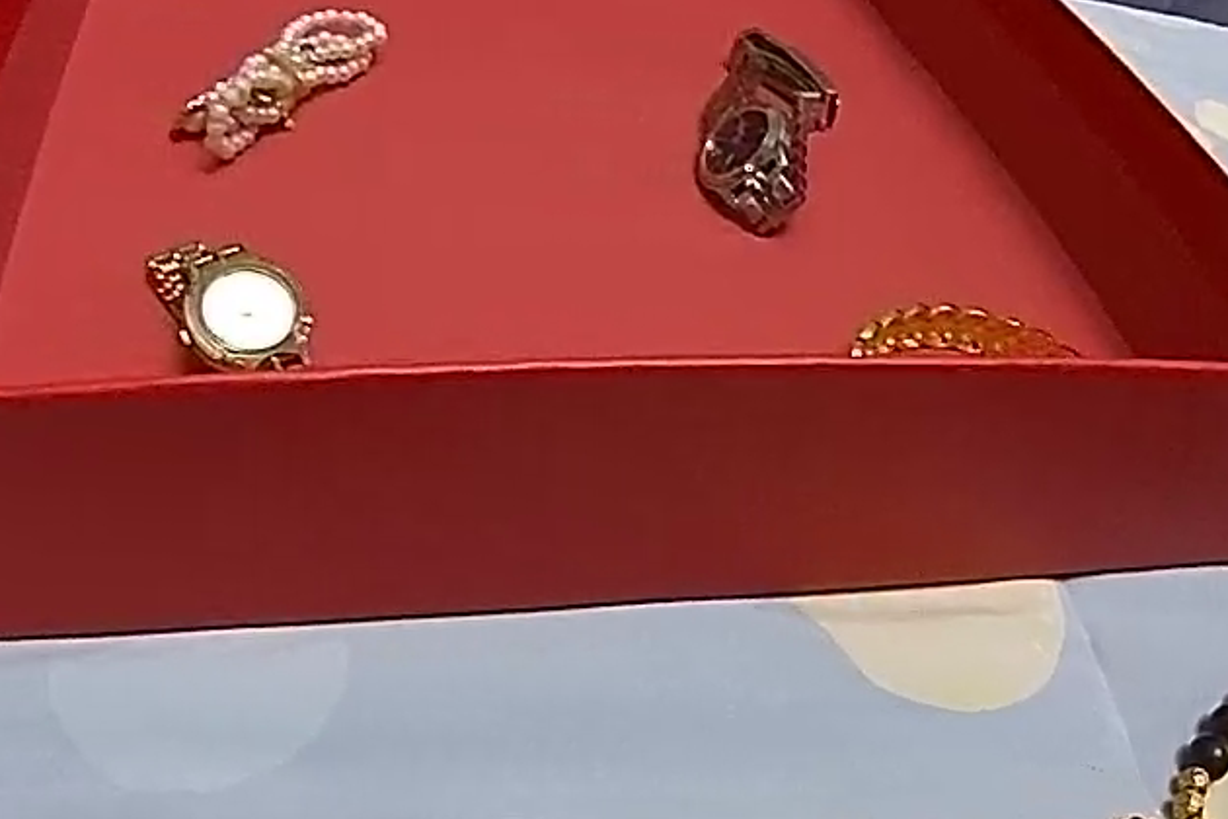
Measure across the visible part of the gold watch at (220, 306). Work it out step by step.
Physical size ≈ 2.4 cm
Opposite edges: (164, 306), (303, 306)
Size in pixels = 303 − 164 = 139 px
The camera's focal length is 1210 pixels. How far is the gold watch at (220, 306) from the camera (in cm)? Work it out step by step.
Depth = focal length × physical size / size in pixels = 1210 × 2.4 / 139 = 20.9 cm
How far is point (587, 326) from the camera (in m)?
0.223
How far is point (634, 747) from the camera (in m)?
0.166
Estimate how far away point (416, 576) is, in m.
0.169
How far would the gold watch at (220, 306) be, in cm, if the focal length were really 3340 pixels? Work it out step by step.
Depth = focal length × physical size / size in pixels = 3340 × 2.4 / 139 = 57.7 cm
